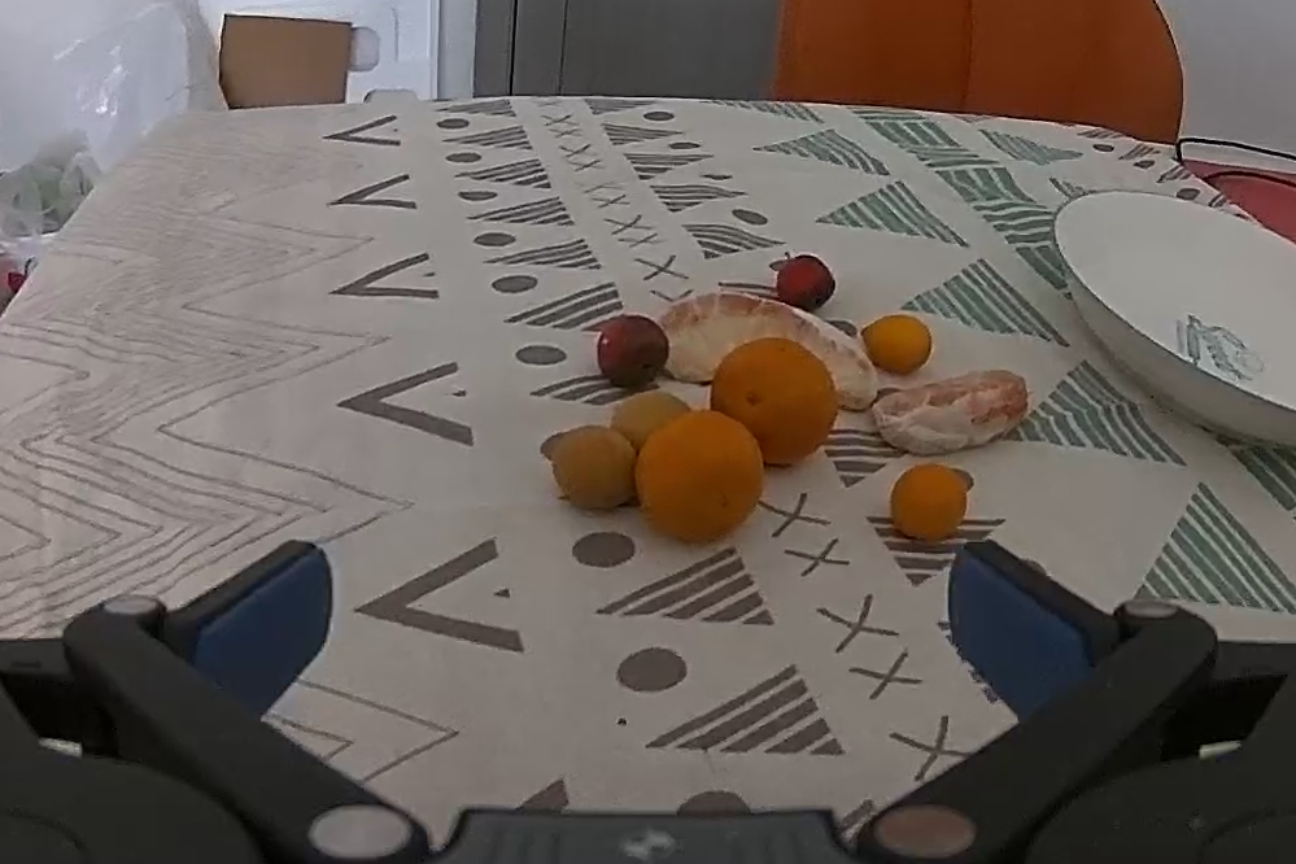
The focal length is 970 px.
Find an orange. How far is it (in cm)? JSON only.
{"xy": [773, 388], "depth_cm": 30.6}
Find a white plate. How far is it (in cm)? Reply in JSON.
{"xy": [1227, 318], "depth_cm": 43.2}
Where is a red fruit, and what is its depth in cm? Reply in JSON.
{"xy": [802, 278], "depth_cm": 39.2}
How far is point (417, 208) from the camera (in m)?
0.444
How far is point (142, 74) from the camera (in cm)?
140.5
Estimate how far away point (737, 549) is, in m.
0.285
